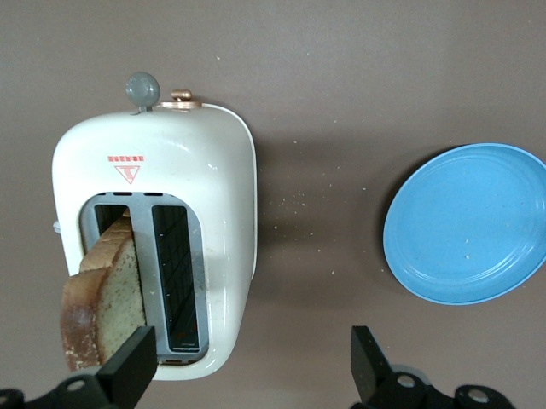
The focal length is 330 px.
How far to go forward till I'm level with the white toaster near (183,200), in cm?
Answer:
6.8
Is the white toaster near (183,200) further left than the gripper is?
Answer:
yes
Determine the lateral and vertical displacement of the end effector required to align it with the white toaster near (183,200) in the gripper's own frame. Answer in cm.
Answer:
5.3 left, 6.2 up
